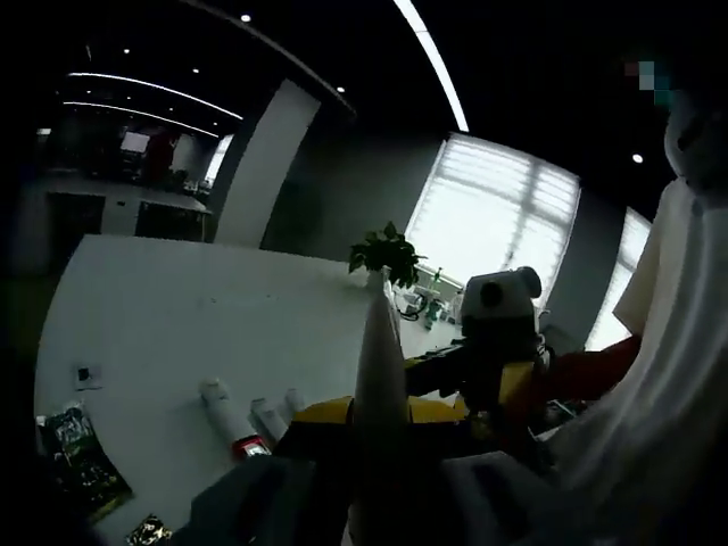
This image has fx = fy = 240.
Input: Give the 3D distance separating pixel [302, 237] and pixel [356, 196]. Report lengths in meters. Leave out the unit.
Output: 0.98
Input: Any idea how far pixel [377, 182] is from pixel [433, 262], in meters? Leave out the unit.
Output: 1.23
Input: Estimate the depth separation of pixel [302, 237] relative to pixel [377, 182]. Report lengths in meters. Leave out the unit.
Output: 0.46
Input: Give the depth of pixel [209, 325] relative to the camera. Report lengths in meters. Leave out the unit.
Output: 0.43
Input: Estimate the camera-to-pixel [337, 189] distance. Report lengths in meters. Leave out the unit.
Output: 3.04
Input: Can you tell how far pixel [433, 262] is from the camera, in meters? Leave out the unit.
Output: 2.58
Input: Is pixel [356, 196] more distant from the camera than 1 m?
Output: yes
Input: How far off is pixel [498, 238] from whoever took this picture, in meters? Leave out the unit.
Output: 2.26
